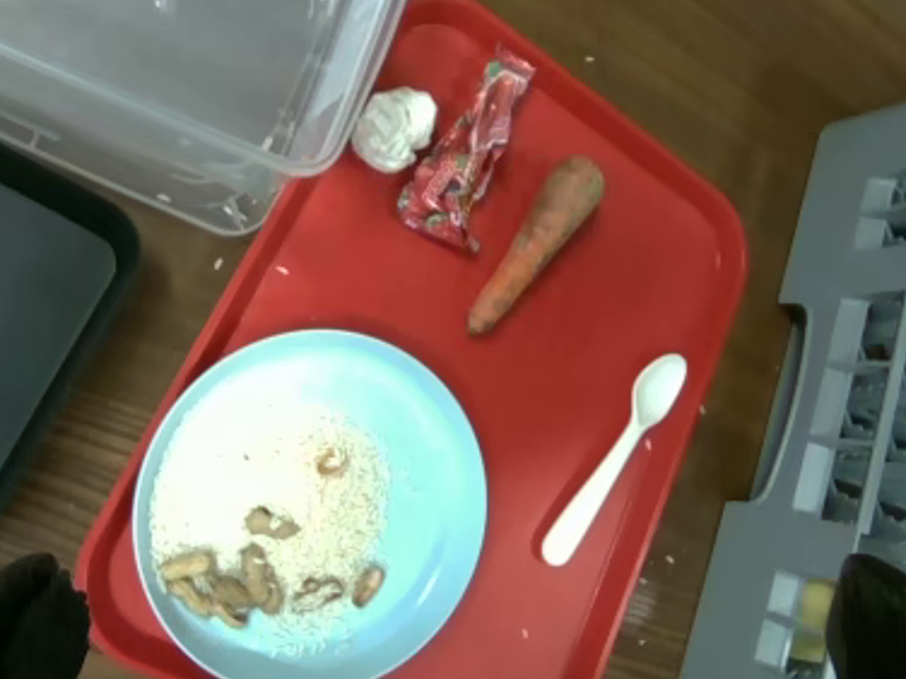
| L/R of the pale blue plate at 328,367 w.r.t. gripper | Left |
| forward reach from fingertips to the pale blue plate at 328,367 | 292 mm |
